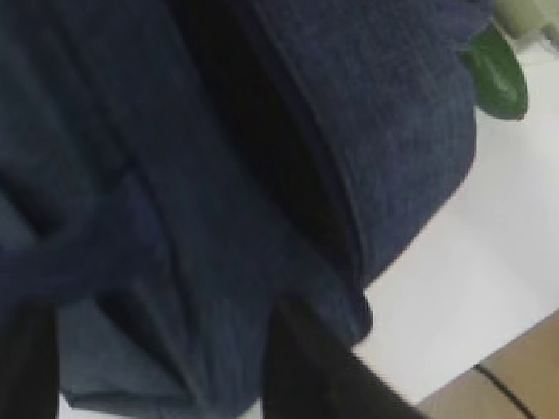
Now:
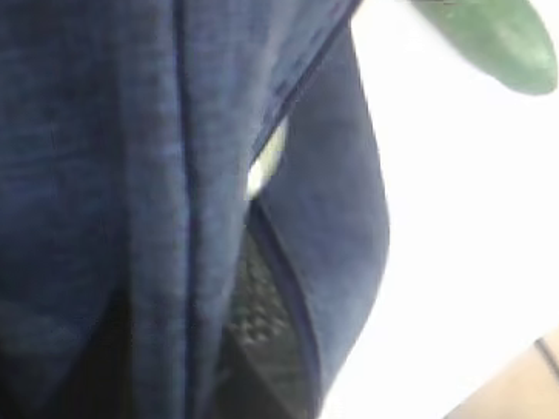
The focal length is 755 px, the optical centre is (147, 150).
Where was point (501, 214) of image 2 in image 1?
[480, 220]
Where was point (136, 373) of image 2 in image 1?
on the gripper
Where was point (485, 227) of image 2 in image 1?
[467, 228]
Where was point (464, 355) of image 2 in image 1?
[447, 338]
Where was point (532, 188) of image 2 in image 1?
[506, 203]
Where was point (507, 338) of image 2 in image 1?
[485, 331]
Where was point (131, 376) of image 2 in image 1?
on the gripper
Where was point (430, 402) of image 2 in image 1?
[416, 377]
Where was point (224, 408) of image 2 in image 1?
on the gripper
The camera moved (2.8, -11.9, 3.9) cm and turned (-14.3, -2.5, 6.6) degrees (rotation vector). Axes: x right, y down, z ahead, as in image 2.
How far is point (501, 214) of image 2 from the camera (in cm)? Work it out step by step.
In image 1: (480, 220)
Lens distortion: small
Without the rotation = (480, 220) rotated by (14.3, 2.5, -6.6) degrees = (520, -12)
Shift in y = -12 - 214 = -226 px
Pixels from centre = -12 - 150 = -162 px
Depth = (focal length * move down - pixels from centre * move ahead) / shift = (755 * (-11.9) - (-162) * 3.9) / (-226) = (-8984.5 - (-631.8)) / (-226) = -8352.7 / (-226) = 37.0 cm
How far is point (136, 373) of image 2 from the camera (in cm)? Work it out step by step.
In image 1: it moves with the camera, so can't triangulate
Depth by eye: about 9.1 cm
